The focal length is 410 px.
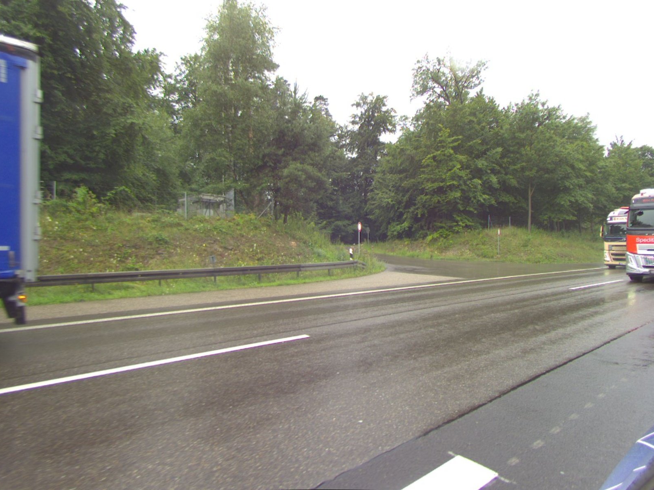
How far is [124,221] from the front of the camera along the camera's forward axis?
15.7 meters

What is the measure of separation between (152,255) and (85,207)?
126 inches

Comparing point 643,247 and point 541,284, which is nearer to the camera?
point 541,284

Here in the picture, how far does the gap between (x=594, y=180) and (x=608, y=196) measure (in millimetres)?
2585

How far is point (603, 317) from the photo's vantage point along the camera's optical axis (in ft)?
27.8

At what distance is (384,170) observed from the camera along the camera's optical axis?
1998 inches

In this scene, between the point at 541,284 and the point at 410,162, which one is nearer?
the point at 541,284

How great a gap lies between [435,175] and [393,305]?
30356 millimetres

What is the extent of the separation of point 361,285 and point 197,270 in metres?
5.85

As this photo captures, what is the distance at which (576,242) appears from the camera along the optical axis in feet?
130

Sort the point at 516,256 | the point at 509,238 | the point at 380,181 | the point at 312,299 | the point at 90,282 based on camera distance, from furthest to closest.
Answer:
the point at 380,181 → the point at 509,238 → the point at 516,256 → the point at 90,282 → the point at 312,299

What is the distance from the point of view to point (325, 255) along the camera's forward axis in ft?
71.5

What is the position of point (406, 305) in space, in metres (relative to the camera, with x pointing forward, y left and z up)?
(9.62, -1.87, -1.38)

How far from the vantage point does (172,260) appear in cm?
1540

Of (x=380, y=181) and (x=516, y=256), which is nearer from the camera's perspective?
(x=516, y=256)

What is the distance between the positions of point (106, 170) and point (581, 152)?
4411 centimetres

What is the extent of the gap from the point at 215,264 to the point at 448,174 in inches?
1048

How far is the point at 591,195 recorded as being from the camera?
41190 mm

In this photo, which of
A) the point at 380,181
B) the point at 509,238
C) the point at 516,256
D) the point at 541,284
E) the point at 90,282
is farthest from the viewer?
the point at 380,181

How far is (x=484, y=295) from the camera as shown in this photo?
11745 mm

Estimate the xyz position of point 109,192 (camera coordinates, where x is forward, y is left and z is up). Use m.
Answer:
(19.36, 10.41, 2.44)

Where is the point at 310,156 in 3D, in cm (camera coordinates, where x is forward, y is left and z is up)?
(2169, 92, 456)

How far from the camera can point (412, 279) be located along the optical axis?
17.3 metres
